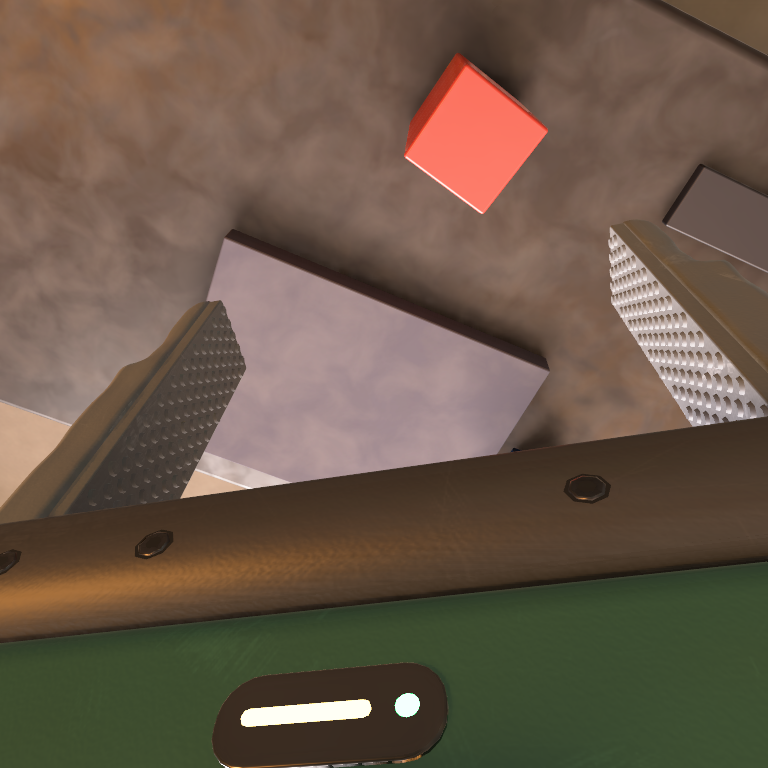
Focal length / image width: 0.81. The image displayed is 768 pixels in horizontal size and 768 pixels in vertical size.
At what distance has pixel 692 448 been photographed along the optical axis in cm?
6.9

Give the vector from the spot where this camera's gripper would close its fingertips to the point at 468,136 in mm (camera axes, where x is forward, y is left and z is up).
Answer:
(178, -40, 118)

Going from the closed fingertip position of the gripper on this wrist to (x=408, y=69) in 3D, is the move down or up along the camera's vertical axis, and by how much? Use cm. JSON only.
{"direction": "up", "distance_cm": 20.7}

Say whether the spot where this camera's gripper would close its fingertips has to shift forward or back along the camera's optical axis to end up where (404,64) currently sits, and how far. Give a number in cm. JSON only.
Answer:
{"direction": "forward", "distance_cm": 27.8}

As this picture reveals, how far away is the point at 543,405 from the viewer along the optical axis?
0.600 m

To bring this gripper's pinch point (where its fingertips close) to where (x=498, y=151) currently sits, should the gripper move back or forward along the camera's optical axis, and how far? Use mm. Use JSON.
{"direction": "forward", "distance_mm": 181}

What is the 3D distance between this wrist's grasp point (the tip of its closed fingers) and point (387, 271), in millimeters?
366

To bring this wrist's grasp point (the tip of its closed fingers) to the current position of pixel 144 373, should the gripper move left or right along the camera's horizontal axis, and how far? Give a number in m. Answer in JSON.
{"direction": "left", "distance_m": 0.065}

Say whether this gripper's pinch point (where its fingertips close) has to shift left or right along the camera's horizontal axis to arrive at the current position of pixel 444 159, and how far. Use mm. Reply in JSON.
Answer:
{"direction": "right", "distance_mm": 27}

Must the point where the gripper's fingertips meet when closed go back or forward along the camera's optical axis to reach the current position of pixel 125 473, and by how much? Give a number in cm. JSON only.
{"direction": "back", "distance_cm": 5.9}

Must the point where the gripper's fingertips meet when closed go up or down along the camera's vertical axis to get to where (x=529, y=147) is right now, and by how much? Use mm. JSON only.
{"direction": "up", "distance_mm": 112}

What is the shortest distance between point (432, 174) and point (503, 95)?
5.7 centimetres

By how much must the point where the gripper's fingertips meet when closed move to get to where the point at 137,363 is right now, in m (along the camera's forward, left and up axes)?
(-0.029, 0.069, -0.019)

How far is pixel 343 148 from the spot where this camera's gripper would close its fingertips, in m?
0.352

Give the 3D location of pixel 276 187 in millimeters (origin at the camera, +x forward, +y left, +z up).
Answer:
(512, 87, 160)

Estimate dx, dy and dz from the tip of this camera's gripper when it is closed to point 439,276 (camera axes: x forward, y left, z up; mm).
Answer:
(358, -39, 69)

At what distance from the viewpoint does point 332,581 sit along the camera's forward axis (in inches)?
2.51

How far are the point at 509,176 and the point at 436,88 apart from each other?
0.109 m

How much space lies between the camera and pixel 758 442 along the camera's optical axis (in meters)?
0.068

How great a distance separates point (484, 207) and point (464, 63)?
8.0 cm
